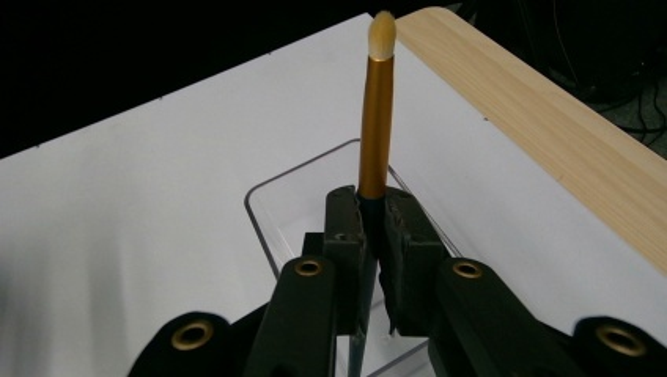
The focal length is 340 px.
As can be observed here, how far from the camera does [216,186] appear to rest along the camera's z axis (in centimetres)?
28.3

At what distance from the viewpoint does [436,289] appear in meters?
0.071

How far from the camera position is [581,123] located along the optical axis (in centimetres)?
30.1

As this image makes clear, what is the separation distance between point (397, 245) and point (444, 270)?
0.53 inches

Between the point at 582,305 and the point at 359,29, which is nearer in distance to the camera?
the point at 582,305

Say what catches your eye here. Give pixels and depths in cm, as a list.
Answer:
- makeup brush (375, 110): 8.3 cm

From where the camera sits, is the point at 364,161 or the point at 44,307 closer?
the point at 364,161

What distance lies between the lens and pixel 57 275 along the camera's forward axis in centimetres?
25.4

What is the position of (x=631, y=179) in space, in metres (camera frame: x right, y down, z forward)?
(0.234, -0.007, 0.266)

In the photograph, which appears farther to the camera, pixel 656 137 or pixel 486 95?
pixel 656 137

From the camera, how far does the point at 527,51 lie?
116.0 centimetres

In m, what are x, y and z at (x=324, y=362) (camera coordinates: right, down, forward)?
(-0.001, 0.025, 0.049)

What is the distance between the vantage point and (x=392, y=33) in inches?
3.02

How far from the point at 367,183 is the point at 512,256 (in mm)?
173

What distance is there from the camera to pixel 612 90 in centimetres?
115.9

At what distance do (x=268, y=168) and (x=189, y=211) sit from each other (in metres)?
0.071

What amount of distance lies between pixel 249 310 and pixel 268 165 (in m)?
0.119

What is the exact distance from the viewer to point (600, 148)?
0.933 ft
